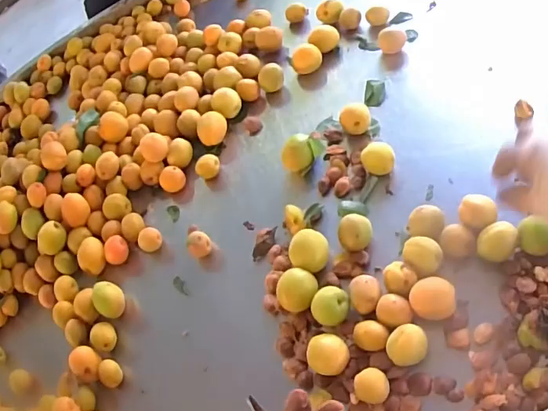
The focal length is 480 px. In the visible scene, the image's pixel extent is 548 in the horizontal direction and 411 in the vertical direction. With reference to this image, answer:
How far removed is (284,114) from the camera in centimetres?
73.2

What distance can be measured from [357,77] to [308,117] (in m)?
0.100

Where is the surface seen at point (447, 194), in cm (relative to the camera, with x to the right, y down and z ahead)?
(21.1, -1.3, 56.0)

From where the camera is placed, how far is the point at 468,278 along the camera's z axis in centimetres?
50.9

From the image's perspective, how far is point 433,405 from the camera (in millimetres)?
435

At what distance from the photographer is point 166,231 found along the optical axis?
2.247 feet

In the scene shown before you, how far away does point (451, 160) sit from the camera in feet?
1.924

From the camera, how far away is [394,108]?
66.5cm

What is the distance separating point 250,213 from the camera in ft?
2.102

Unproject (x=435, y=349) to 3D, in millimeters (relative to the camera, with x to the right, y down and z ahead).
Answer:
(160, 151, 465)

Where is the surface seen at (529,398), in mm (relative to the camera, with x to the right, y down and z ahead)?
(233, 194, 393)

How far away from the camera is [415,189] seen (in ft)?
1.917

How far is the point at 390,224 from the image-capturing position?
1.927 feet
